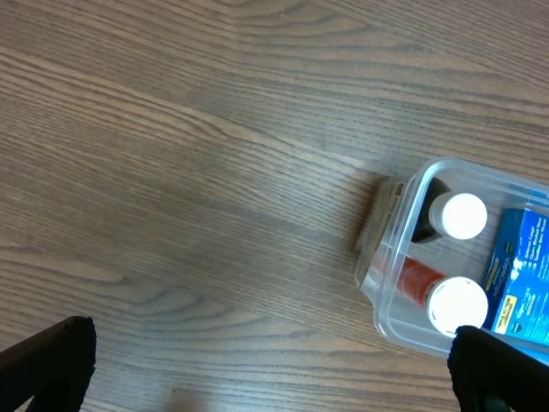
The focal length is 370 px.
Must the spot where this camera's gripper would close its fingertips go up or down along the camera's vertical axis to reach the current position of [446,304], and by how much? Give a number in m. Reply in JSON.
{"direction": "down", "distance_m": 0.022}

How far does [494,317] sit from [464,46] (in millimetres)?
251

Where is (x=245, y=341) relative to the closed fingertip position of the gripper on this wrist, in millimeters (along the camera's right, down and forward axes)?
(-26, 92, 251)

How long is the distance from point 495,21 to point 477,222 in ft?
0.750

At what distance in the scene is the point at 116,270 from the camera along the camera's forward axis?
13.06 inches

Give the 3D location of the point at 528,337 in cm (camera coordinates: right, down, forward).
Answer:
(23.2, 11.9, 33.7)

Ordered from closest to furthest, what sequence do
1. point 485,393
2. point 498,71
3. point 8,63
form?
1. point 485,393
2. point 8,63
3. point 498,71

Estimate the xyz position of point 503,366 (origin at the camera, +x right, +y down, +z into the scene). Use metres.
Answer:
(0.046, 0.032, 0.074)

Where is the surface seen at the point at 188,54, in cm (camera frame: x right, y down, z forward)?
(-7.6, -13.3, 32.5)

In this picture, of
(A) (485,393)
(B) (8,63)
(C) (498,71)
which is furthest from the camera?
(C) (498,71)

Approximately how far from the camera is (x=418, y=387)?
1.192 ft

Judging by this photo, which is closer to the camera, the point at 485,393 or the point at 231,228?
the point at 485,393

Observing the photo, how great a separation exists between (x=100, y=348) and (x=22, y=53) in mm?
267

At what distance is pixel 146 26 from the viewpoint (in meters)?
0.320

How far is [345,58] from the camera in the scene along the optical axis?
336 mm

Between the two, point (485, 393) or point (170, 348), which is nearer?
point (485, 393)

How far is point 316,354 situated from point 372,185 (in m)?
0.167

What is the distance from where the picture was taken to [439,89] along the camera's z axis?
34.6cm

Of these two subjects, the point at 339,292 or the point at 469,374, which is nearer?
the point at 469,374

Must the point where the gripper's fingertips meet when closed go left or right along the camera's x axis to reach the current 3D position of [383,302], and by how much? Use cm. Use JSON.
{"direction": "right", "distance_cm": 7.7}

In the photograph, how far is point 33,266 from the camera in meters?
0.325

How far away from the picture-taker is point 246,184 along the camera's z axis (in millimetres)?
336

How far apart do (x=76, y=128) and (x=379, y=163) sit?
272 millimetres

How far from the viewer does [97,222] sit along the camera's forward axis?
32.7cm

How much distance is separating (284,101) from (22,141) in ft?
0.758

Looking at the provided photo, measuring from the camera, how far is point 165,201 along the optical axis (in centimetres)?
33.1

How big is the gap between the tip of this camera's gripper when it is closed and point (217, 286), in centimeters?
25.3
